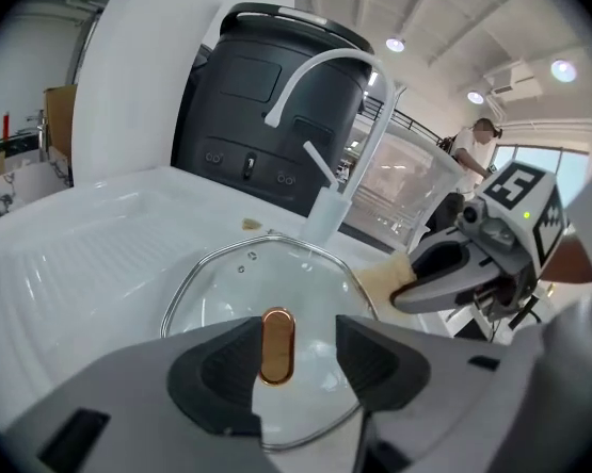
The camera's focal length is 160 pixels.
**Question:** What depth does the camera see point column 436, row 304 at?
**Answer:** Depth: 4.3 inches.

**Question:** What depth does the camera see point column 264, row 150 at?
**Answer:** Depth: 17.3 inches.

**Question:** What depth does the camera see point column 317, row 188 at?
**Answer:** Depth: 19.9 inches.

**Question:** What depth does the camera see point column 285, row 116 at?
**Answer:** Depth: 15.5 inches.

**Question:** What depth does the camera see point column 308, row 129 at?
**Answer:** Depth: 16.5 inches.

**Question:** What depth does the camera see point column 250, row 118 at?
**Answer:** Depth: 15.4 inches.

